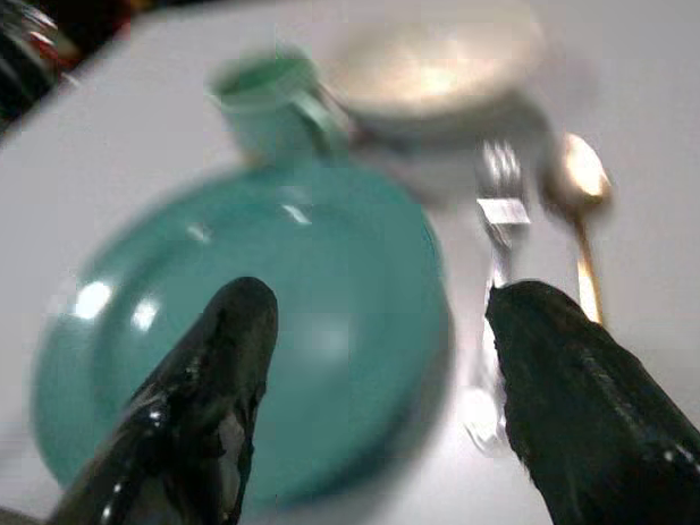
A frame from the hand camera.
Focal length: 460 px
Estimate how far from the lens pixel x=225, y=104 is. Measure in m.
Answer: 0.296 meters.
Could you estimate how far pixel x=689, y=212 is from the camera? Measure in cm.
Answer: Pixel x=689, y=212 sits about 24.4 centimeters away.
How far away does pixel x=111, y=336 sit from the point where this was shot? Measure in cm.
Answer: 27.7 centimeters.
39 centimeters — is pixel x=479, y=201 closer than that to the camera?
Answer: yes
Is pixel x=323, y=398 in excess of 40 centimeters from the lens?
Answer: no
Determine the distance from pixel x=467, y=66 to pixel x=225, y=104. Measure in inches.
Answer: The distance is about 7.3 inches.
